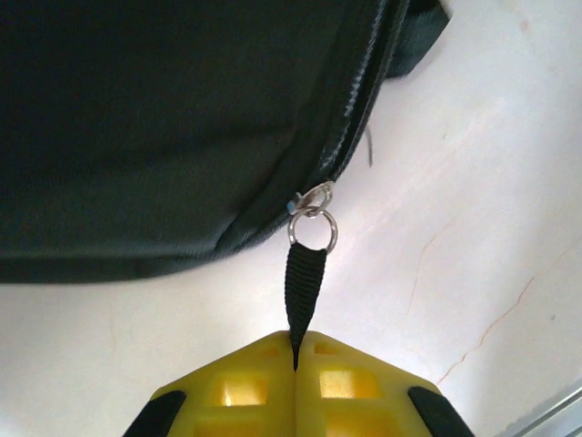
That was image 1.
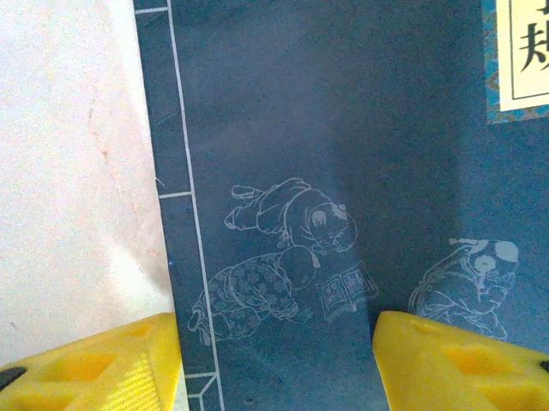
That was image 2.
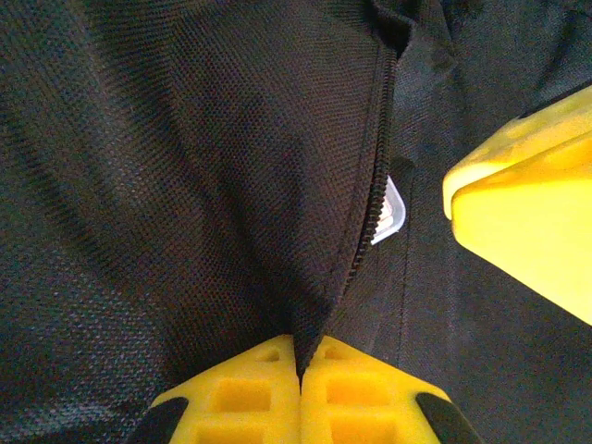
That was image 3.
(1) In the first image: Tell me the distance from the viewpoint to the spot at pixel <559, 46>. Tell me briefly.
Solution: Maybe 14.7 centimeters.
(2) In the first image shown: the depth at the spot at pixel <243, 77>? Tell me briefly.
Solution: 14.2 centimeters from the camera.
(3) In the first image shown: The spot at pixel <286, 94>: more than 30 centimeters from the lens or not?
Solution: no
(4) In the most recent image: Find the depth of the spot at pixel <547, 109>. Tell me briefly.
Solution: Approximately 10.5 centimeters.
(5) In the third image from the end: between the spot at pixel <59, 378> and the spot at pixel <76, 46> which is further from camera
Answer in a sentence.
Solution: The farther one is the spot at pixel <59, 378>.
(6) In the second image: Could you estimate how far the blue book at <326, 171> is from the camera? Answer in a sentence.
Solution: I'd say 9.1 centimeters.
